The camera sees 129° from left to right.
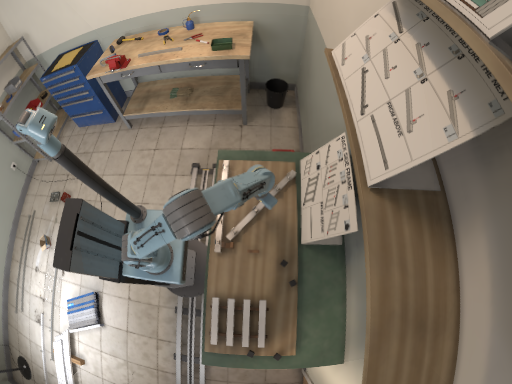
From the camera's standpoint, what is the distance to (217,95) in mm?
2151

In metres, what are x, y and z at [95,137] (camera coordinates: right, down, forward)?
(-2.001, -0.679, 2.287)

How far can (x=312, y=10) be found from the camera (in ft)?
4.71

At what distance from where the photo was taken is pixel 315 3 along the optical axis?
131.8 centimetres

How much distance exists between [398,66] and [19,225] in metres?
3.77

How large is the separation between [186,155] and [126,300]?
1484 mm

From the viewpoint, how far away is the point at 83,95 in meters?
1.87

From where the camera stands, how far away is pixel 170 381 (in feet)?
4.37

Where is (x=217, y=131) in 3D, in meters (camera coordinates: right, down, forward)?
(-0.397, -0.624, 2.266)

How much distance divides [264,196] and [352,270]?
49.1cm

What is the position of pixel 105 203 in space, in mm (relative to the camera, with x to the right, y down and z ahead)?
(-1522, 116, 1950)

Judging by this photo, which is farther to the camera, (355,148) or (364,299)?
(364,299)

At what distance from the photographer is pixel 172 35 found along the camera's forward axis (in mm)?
1626

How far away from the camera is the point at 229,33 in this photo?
1594 mm

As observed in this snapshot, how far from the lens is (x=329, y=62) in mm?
525

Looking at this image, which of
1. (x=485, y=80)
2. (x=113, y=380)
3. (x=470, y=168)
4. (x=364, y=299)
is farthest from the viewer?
(x=113, y=380)

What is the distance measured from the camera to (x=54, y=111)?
2384 millimetres

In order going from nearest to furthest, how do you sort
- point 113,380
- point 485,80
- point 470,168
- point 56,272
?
point 485,80 → point 470,168 → point 113,380 → point 56,272

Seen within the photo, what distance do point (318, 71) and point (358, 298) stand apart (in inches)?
57.43

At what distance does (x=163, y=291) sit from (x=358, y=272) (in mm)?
1533

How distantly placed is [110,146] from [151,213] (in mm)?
1850

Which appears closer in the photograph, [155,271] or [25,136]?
[155,271]

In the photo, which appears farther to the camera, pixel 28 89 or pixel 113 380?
pixel 28 89
